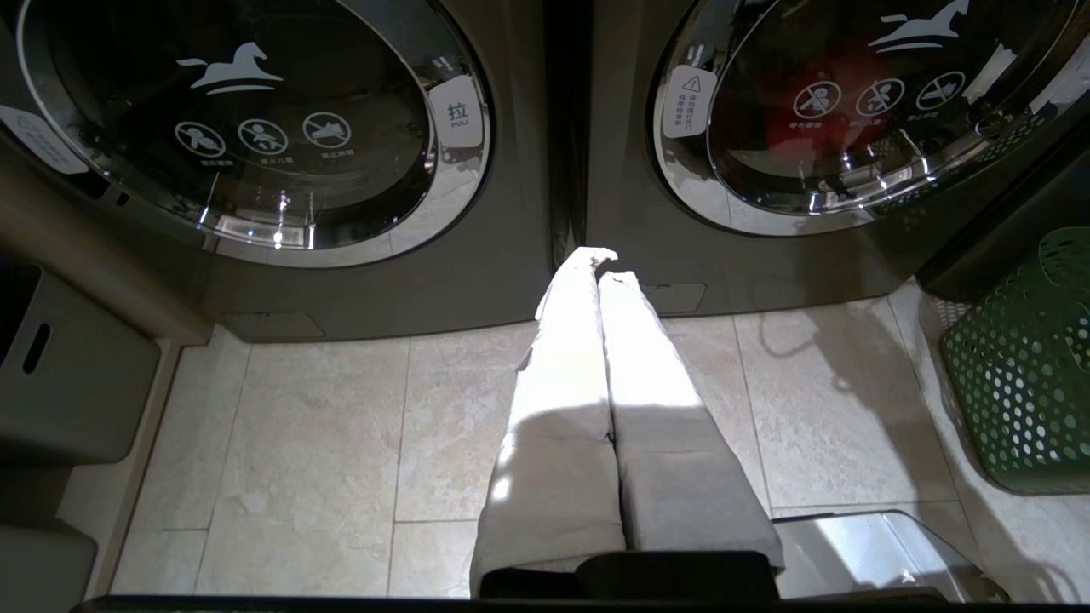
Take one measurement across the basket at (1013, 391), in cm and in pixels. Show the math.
Physical size ≈ 38.4 cm
Edges: (1013, 270), (1013, 491)
Apparent size = 491 - 270 = 221 px
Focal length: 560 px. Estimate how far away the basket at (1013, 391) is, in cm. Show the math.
Distance = focal length * physical size / apparent size = 560 * 38.4 / 221 = 97.3 cm
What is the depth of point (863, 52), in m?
0.616
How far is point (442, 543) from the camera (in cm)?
99.2
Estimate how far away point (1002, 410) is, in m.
0.933
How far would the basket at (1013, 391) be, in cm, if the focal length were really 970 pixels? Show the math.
Distance = focal length * physical size / apparent size = 970 * 38.4 / 221 = 168.5 cm
